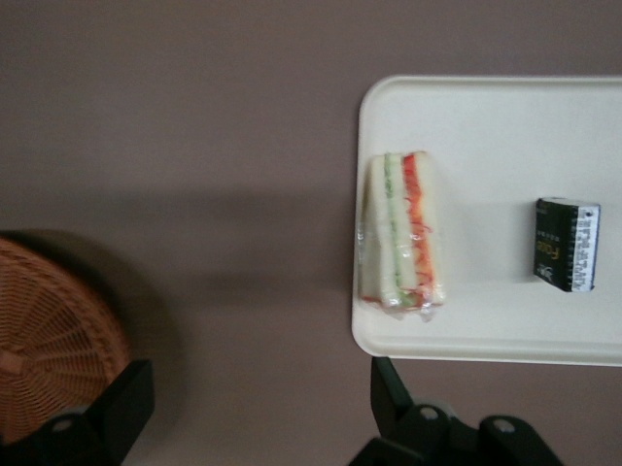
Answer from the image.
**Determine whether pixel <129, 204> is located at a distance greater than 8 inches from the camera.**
Yes.

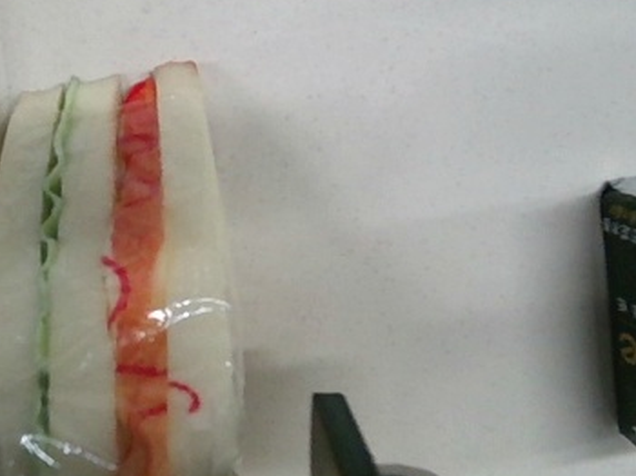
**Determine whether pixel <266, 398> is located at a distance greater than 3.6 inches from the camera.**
Yes.

